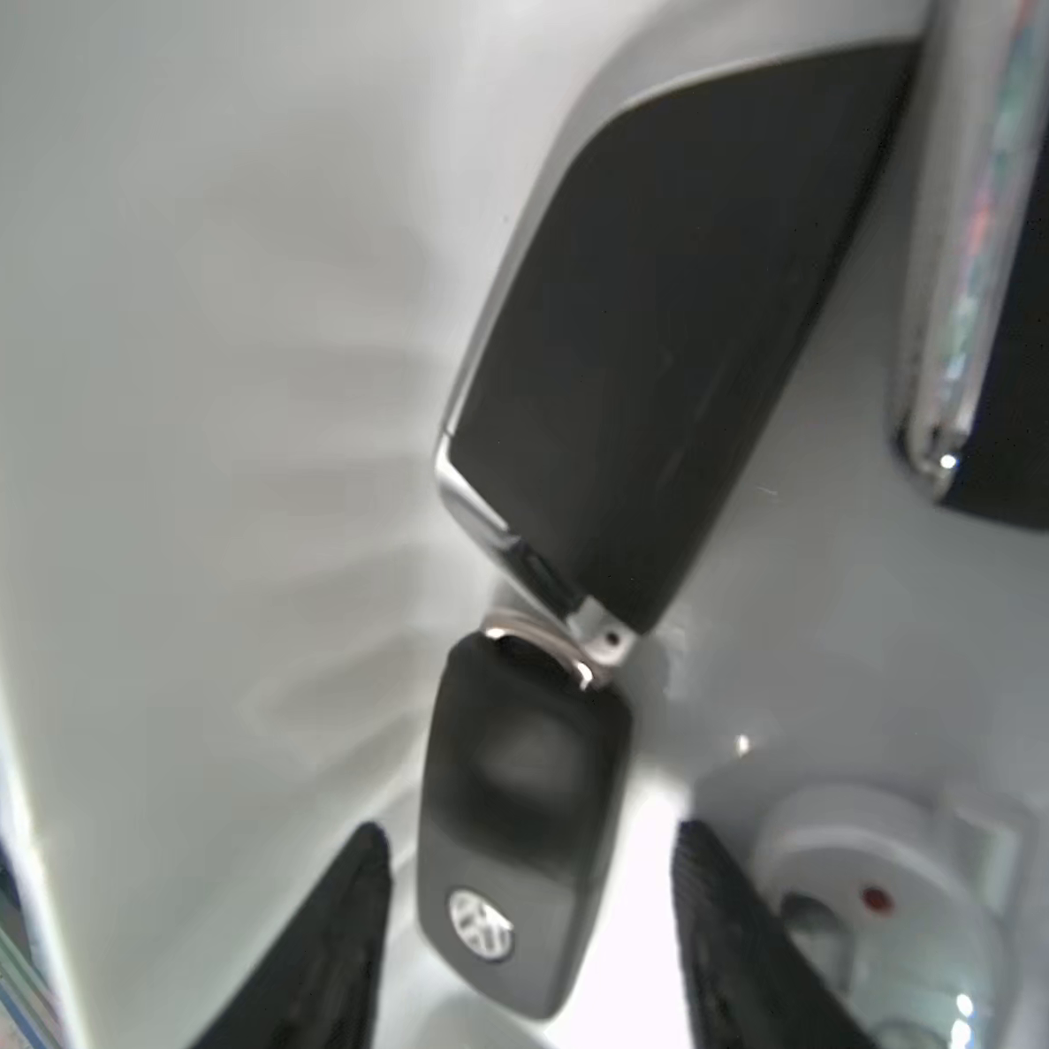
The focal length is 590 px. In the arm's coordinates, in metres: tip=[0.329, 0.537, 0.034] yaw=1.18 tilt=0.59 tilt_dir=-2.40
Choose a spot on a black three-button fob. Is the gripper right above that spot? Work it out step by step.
Black three-button fob: pixel (489, 933)
Going straight down, the gripper lands at: (551, 802)
Offset right in the picture ≈ -0.002 m
Offset up in the picture ≈ -0.014 m
Picture right, in the arm's axes = (cos(yaw), sin(yaw)) = (cos(1.18), sin(1.18)) = (0.381, 0.925)
Picture up, in the arm's axes = (-sin(yaw), cos(yaw)) = (-0.925, 0.381)
Move = offset right × picture right + offset up × picture up = -0.002 × (0.381, 0.925) + (-0.014) × (-0.925, 0.381) = (0.012, -0.007) m
Goal = tip + move = (0.329, 0.537) + (0.012, -0.007) = (0.341, 0.530) m
Distance to move = √(0.012² + (-0.007)²) = 0.014 m
Lined up (within 0.02 m)? 0.014 < 0.02, so yes
